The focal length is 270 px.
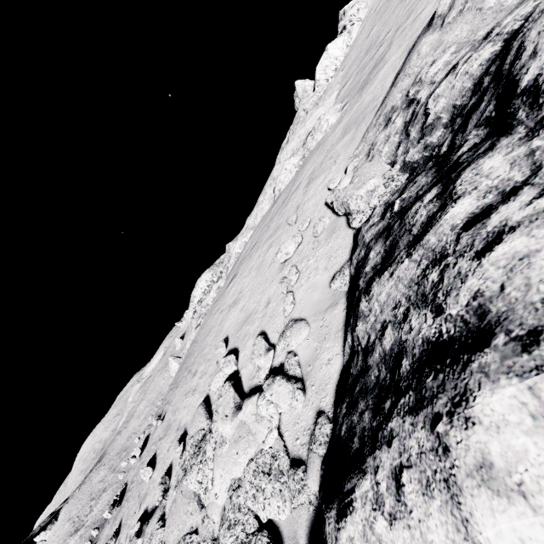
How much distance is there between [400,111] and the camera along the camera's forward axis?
22.7 ft

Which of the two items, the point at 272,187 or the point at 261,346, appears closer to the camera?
the point at 261,346

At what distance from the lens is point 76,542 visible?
4822 centimetres

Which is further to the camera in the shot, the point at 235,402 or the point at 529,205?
the point at 235,402

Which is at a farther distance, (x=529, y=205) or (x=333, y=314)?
(x=333, y=314)

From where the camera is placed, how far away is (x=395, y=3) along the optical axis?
1541 centimetres

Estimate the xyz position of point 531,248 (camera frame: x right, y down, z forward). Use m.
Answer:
(2.01, -0.18, 2.10)

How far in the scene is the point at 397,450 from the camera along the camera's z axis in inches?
101

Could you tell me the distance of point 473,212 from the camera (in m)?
2.85

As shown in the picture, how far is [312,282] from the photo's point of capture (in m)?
7.26

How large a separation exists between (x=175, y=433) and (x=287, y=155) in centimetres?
1520

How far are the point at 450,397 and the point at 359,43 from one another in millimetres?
23410

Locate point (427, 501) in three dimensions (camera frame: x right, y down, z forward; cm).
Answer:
(122, 180, 213)

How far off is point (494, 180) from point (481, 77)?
9.01 ft

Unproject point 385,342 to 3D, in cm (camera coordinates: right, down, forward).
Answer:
(144, 90, 346)

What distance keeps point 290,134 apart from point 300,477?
23.7m

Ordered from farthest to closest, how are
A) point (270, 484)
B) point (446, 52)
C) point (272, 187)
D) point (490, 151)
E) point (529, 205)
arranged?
point (272, 187) > point (446, 52) > point (270, 484) > point (490, 151) > point (529, 205)

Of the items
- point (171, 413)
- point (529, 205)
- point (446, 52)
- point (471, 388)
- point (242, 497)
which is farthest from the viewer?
point (171, 413)

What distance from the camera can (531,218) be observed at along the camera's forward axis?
2227 millimetres

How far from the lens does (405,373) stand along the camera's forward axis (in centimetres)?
283

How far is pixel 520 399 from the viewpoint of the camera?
1.69 meters

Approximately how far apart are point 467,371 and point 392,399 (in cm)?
100

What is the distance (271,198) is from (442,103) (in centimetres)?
1231
